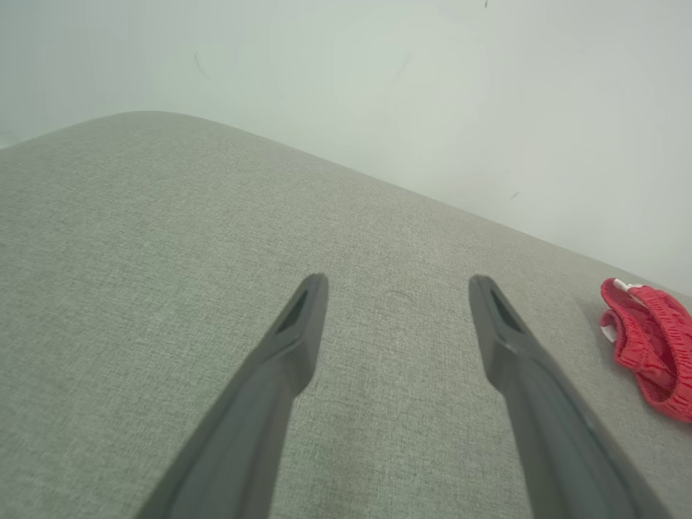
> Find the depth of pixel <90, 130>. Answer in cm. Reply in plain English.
About 38.2 cm.
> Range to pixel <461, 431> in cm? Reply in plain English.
It's 19.8 cm away.
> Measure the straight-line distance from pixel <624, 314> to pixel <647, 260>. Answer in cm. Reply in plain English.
About 51.7 cm, straight-line.
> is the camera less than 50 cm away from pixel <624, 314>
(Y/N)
Y
